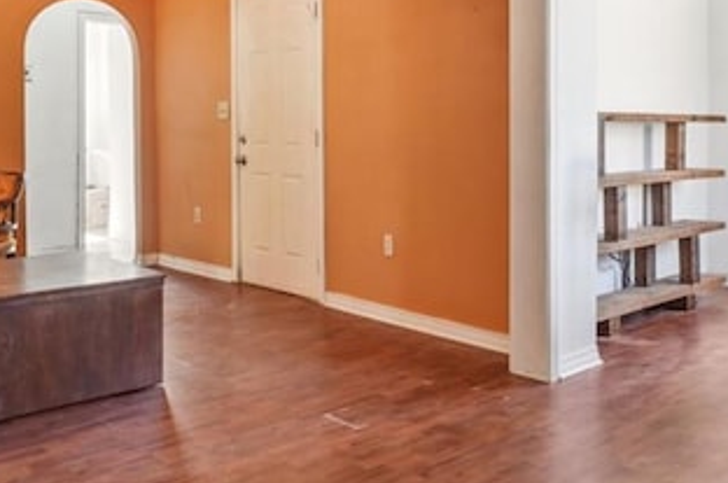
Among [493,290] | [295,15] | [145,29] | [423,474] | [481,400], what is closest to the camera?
[423,474]

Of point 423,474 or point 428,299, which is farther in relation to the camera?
point 428,299

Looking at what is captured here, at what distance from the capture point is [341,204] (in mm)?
5219

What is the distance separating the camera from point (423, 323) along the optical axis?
4732 mm

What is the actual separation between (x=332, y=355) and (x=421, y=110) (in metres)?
1.40

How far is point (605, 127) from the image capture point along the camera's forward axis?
4.91 meters

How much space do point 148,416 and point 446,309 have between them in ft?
5.53

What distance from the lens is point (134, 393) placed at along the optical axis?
152 inches

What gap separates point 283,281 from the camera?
5.84 m

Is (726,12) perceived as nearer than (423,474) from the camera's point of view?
No

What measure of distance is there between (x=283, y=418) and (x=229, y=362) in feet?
2.88

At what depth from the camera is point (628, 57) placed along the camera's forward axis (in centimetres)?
516

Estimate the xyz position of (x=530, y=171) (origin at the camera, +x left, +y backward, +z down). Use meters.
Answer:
(-0.76, -3.77, -0.32)

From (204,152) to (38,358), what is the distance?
10.4ft

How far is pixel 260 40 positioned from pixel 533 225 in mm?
2859

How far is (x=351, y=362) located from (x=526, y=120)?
1442 mm

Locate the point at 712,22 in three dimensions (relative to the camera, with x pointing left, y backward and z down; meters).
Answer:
(-2.53, -5.75, -1.58)

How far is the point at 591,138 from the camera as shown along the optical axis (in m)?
3.89

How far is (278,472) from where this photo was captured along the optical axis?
296 cm

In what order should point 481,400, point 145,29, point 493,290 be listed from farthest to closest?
point 145,29, point 493,290, point 481,400

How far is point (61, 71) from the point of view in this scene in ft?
23.9

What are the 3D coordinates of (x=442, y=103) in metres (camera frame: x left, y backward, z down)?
(-0.43, -4.49, -0.75)

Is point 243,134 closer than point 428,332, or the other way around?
point 428,332
